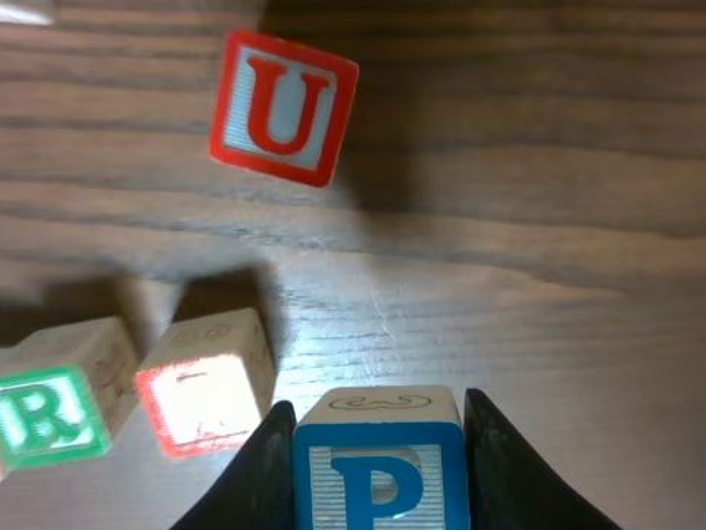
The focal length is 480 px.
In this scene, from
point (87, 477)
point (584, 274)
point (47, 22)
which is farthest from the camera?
point (87, 477)

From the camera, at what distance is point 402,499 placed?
80 mm

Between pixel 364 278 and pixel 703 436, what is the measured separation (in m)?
0.149

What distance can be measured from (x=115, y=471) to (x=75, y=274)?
7.7 cm

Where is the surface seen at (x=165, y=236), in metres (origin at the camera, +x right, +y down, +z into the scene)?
(-0.058, -0.009, 0.149)

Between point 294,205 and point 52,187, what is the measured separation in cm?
7.2

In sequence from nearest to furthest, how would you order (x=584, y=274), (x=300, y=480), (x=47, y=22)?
1. (x=300, y=480)
2. (x=47, y=22)
3. (x=584, y=274)

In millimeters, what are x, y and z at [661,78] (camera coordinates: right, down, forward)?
(92, -56, 138)

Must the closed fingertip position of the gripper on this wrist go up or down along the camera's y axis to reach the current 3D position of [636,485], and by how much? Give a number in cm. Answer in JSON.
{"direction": "down", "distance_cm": 5.4}

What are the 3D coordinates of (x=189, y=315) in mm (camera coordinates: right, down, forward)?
(-54, 17, 158)

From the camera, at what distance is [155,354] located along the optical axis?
0.465 ft

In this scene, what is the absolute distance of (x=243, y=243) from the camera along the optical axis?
0.495ft

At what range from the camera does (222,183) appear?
14.5 centimetres

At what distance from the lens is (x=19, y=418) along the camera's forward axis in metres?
0.134

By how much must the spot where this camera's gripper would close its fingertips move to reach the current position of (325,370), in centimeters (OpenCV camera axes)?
(-1.2, 0.2, 7.1)

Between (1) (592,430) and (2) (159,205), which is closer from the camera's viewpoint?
(2) (159,205)

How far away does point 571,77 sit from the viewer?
138mm

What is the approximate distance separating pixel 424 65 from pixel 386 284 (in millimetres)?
68

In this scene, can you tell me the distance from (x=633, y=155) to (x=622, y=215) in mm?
19

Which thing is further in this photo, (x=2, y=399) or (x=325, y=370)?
(x=325, y=370)

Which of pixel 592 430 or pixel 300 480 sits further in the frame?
pixel 592 430

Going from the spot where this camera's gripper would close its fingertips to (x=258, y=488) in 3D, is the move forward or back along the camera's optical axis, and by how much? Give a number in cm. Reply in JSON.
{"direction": "back", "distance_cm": 3.0}

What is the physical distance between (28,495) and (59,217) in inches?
4.31

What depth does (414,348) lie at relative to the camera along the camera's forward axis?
0.539ft

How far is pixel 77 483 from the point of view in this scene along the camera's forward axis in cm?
17.8

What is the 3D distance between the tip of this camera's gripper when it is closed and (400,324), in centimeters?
6.9

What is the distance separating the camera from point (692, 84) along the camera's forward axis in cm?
13.9
